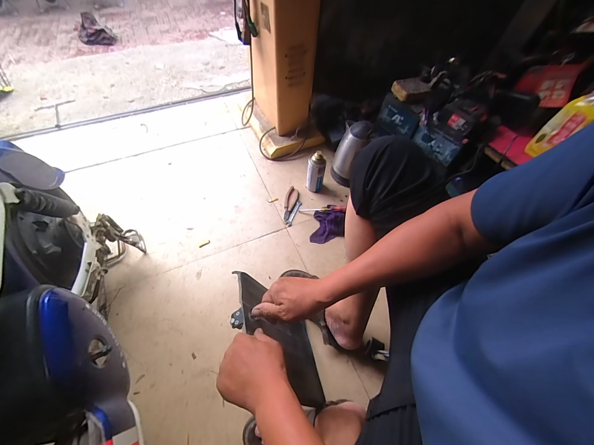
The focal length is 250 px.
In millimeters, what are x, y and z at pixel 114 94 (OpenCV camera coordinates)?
(-1002, -702, 1381)

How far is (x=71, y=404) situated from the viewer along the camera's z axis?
0.377 metres

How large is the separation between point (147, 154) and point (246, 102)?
50.3cm

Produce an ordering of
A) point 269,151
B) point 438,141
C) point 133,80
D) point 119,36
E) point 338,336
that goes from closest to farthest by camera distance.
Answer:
point 338,336 < point 438,141 < point 269,151 < point 133,80 < point 119,36

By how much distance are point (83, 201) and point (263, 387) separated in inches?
38.32

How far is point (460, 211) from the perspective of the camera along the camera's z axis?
342mm

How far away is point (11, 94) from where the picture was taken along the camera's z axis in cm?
144.2

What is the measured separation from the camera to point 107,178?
0.998 meters

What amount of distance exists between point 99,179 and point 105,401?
2.891 feet

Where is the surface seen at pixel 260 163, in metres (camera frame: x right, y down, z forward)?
(-0.154, -0.250, 1.062)

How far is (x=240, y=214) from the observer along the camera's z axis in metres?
0.932

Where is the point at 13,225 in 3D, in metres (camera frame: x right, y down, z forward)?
(-0.569, 0.007, 0.506)

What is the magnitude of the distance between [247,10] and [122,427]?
43.40 inches

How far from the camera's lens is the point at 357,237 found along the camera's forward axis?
1.673 feet

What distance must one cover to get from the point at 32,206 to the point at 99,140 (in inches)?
33.01

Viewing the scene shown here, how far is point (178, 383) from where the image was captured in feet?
2.154

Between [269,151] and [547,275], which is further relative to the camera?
[269,151]

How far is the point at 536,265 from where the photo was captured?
0.222 m

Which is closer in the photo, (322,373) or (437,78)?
(322,373)

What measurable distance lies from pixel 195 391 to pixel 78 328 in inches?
13.63

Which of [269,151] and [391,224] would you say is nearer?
[391,224]

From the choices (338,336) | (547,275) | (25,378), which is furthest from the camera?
(338,336)

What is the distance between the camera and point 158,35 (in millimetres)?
1979
